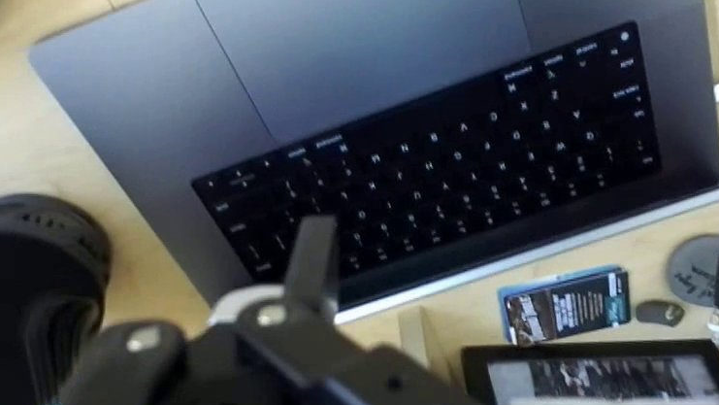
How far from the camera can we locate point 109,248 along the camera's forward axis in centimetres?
46.9

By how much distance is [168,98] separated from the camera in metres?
0.41

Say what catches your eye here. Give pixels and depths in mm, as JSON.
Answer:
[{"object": "keyboard", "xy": [446, 148], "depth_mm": 437}, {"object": "laptop", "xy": [377, 21], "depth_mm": 388}]

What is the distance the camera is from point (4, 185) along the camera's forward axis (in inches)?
17.62

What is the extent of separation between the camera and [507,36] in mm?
397

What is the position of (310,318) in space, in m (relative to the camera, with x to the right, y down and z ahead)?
(-0.008, 0.019, 0.117)

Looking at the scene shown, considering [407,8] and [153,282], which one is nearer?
[407,8]

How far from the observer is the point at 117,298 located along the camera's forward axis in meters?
0.50

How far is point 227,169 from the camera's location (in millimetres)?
436

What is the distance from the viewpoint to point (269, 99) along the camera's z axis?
41.1 cm

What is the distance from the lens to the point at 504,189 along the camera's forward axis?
1.502 feet

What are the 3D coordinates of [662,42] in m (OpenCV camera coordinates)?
(0.177, -0.093, 0.403)

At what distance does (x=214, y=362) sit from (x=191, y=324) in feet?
1.38

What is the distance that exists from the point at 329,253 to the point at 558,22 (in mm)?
300

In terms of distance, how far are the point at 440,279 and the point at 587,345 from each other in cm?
14.2

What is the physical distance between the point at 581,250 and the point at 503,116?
4.85 inches

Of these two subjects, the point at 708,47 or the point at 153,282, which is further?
the point at 153,282
